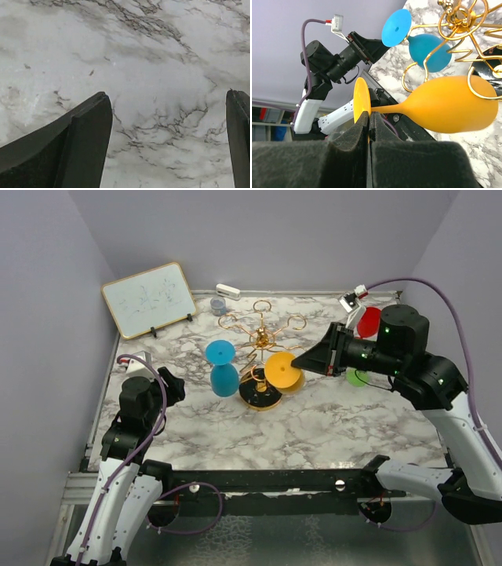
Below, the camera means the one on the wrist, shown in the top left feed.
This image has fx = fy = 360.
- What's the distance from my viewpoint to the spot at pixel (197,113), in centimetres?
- Around 35.7 centimetres.
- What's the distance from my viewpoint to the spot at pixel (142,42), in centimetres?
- Around 35.5 centimetres.
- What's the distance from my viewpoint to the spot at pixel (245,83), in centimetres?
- Around 37.4 centimetres.
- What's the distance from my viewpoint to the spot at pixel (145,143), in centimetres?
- Around 34.2 centimetres.
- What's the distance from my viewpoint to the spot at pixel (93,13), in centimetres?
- Around 34.9 centimetres.
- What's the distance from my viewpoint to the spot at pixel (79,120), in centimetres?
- Around 11.3 centimetres.
